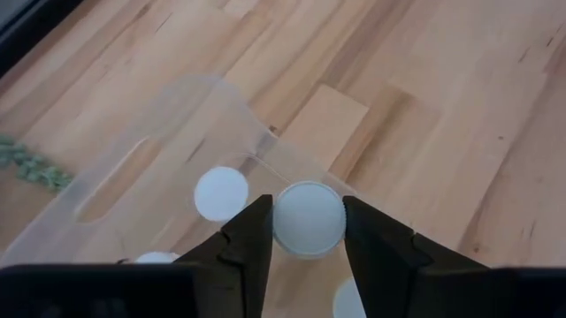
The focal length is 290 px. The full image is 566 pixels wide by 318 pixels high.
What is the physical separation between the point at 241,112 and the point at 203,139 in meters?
0.035

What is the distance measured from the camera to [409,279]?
0.195 ft

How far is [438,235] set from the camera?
177 mm

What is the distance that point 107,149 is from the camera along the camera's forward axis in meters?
0.217

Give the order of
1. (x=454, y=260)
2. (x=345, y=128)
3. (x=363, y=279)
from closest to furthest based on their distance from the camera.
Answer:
1. (x=454, y=260)
2. (x=363, y=279)
3. (x=345, y=128)

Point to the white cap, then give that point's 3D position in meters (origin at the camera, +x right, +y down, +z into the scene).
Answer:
[282,231], at (-0.001, 0.024, 0.098)

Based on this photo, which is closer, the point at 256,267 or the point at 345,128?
the point at 256,267

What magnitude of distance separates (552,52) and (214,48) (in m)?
0.259

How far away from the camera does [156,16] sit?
25.6 cm

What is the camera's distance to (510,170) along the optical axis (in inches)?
7.33

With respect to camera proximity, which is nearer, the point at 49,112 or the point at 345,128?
the point at 345,128

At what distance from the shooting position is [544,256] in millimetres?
169

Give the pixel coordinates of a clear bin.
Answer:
(133, 168)

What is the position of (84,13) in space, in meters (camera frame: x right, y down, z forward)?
(-0.188, -0.139, 0.265)

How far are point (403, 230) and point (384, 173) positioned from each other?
122mm

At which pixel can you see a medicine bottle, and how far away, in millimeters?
(308, 219), 98 millimeters

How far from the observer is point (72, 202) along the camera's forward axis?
20.6 centimetres

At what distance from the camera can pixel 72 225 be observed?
0.200 meters

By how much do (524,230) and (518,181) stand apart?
31mm

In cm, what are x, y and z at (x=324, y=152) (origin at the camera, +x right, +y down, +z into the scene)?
(2.7, -0.7, 20.1)
